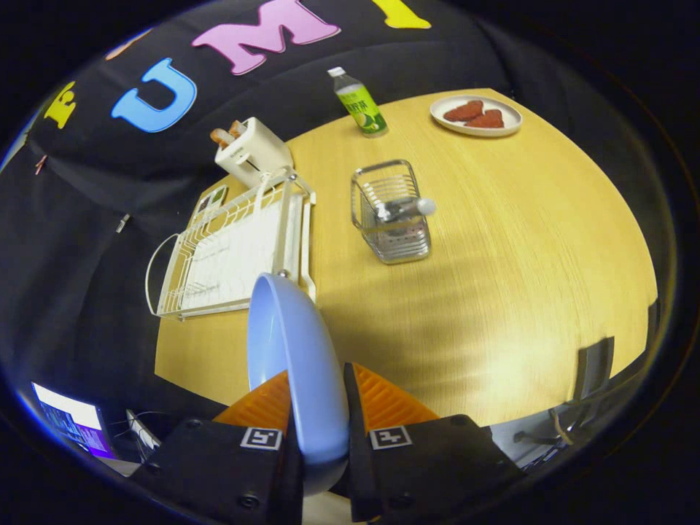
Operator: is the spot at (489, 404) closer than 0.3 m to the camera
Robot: Yes.
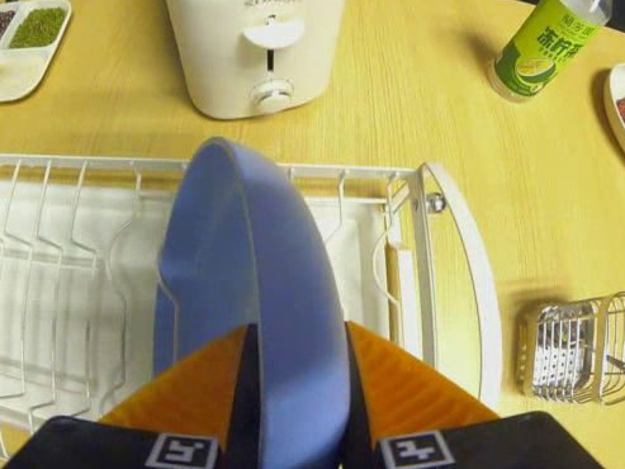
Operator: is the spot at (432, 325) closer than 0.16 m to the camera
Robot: No.
